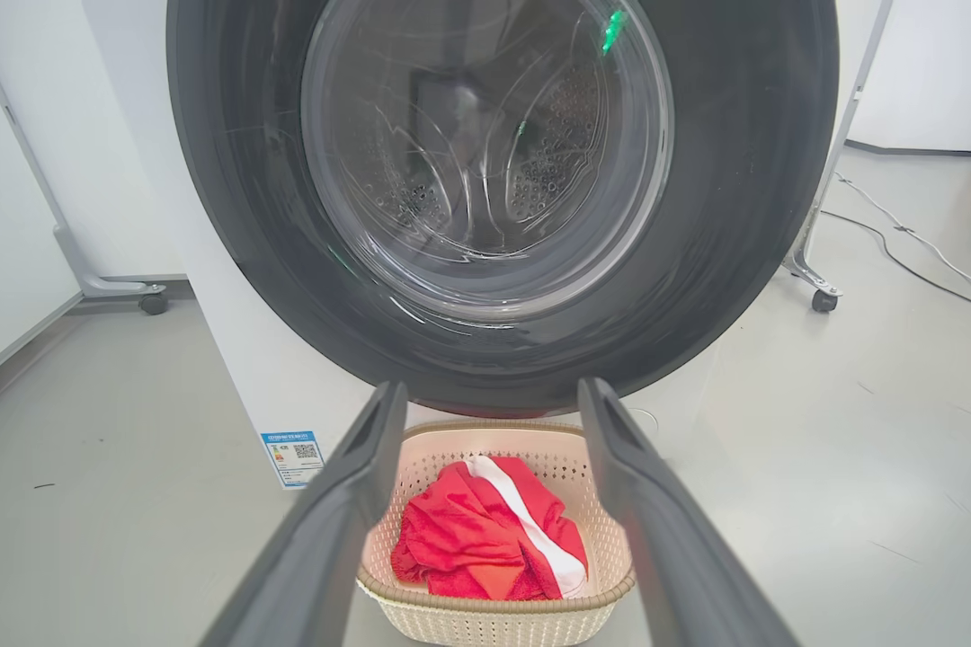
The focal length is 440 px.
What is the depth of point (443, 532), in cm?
46.7
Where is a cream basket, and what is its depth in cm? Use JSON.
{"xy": [447, 621], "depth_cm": 37.1}
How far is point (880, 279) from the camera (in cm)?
122.3
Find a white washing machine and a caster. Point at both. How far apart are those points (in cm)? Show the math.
White washing machine: pixel (487, 185), depth ~ 46.1 cm
Caster: pixel (823, 299), depth ~ 105.8 cm
Gap across the image ~ 82.4 cm
Depth gap = 105.8 - 46.1 = 59.7 cm
Distance = sqrt(gap across the image**2 + depth gap**2) = sqrt(82.4**2 + 59.7**2) = 101.8 cm
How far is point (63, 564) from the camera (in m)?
0.55
